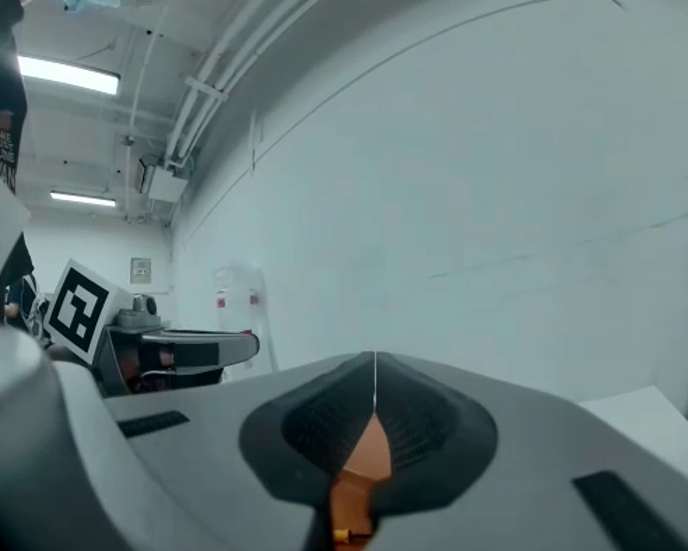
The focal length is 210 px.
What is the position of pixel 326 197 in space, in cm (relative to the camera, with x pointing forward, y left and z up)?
(95.8, 8.9, 36.2)

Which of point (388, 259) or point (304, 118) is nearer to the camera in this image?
point (388, 259)

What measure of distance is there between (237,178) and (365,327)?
1.650 m

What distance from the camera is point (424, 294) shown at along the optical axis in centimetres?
67.7

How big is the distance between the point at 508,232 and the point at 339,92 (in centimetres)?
110.5

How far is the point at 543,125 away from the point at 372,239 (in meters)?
0.729

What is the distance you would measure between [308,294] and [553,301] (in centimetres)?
97.6

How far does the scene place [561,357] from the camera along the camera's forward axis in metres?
0.405

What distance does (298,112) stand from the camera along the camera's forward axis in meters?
1.129

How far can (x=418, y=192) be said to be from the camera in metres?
0.670

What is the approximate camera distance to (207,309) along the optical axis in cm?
212.1

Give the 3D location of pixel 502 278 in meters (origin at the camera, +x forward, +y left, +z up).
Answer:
(0.514, -0.459, -0.023)

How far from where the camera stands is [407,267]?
28.01 inches

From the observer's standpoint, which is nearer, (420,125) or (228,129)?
(420,125)

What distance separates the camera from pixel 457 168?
0.574 meters

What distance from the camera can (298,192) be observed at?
1.093 m

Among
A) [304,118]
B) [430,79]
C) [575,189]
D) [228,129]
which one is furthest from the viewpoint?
[228,129]
